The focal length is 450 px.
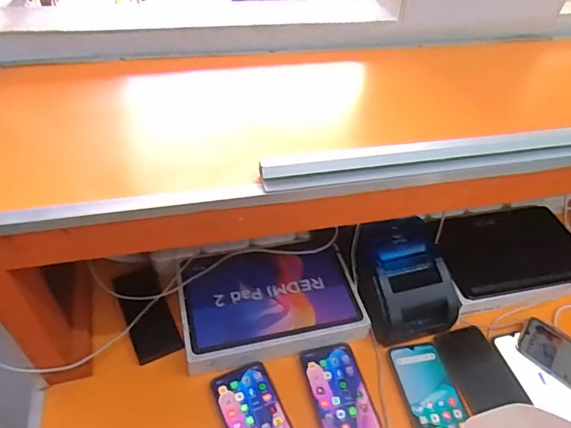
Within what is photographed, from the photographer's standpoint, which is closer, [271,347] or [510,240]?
[271,347]

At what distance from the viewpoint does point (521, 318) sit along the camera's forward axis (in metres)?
0.73

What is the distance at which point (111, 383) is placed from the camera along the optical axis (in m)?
0.64

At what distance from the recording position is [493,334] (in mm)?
716

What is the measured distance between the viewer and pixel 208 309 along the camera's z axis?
65.7 cm

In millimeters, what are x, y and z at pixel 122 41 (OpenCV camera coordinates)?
(-237, -251, 648)

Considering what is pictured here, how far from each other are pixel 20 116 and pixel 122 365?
1.205 ft

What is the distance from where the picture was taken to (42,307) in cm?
55.6

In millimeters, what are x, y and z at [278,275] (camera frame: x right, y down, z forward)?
(-12, 98, 713)

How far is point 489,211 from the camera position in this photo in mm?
850

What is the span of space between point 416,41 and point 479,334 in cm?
48.2

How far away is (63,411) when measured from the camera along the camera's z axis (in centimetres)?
59.4

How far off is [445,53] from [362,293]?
1.695ft

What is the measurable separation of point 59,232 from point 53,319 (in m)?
0.21

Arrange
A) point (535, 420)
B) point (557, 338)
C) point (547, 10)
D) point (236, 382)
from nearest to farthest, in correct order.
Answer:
point (535, 420), point (236, 382), point (557, 338), point (547, 10)

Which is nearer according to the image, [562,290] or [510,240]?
[562,290]

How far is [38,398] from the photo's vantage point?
60.9 cm

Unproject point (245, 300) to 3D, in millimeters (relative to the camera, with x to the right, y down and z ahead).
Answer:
(-61, 131, 677)

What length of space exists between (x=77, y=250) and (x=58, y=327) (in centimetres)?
19.3

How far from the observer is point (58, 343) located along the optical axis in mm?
588

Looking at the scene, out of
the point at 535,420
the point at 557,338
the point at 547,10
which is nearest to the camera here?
the point at 535,420

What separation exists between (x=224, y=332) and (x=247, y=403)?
100 millimetres

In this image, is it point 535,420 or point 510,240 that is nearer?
point 535,420
